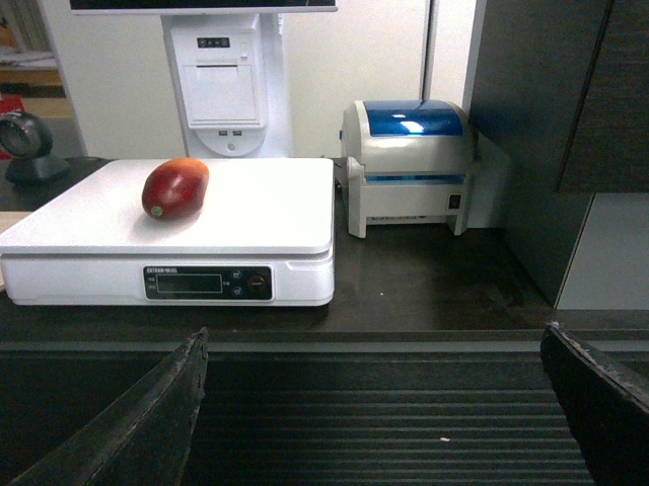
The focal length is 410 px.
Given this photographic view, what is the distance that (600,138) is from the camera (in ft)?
1.008

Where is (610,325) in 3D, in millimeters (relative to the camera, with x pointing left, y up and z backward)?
(-290, -77, -426)

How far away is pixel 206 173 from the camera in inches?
18.33

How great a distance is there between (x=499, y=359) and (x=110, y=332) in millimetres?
410

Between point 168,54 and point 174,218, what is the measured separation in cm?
34.6

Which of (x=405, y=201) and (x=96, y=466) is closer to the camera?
(x=96, y=466)

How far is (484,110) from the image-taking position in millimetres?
513

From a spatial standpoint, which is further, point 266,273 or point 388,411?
point 388,411

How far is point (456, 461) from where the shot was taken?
0.518 metres

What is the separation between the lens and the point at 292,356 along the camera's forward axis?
1.431 ft

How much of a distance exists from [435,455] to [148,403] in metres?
0.518

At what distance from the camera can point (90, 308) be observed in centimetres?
44.7

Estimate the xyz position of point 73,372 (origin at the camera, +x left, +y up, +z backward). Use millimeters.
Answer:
(280, -131, -444)

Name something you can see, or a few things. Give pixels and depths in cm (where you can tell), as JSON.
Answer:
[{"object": "dark cabinet", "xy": [548, 142], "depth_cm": 34.2}, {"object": "receipt terminal", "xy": [218, 76], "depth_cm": 61.6}, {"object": "scale", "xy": [265, 208]}]

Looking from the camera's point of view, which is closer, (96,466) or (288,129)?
(96,466)

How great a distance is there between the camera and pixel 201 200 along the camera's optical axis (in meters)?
0.445

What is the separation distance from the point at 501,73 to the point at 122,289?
46.7 cm

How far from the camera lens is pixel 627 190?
13.03 inches
